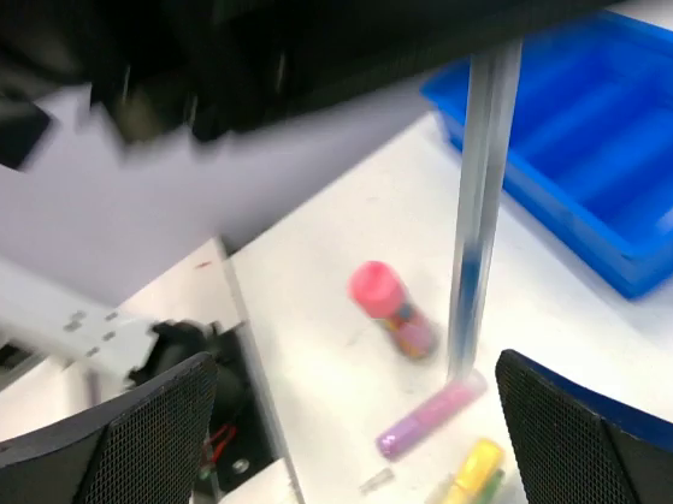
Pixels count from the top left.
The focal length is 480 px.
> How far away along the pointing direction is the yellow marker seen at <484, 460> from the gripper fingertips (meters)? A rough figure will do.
0.07 meters
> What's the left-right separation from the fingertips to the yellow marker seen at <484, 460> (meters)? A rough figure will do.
Right by 0.10 meters
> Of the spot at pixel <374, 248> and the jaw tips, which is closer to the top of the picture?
The spot at pixel <374, 248>
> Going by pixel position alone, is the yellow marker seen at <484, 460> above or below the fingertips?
Below
